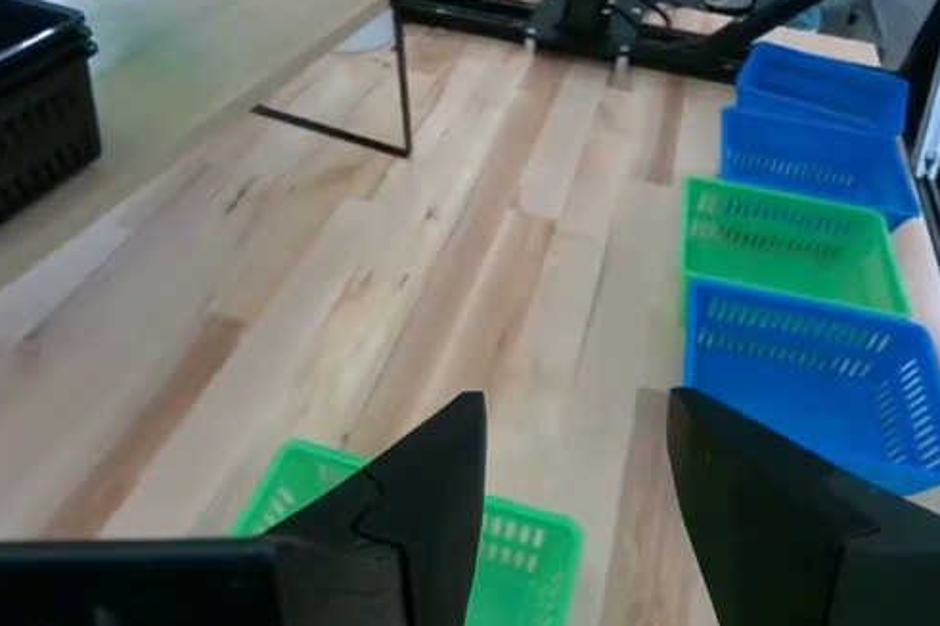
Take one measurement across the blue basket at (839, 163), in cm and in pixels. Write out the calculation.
Real span ≈ 16.4 cm
Edge pixels: (722, 132), (915, 190)
Apparent span = sqrt((915 - 722)^2 + (190 - 132)^2) = 202 px
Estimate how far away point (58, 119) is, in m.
0.264
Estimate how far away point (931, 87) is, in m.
0.623
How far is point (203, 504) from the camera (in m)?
0.341
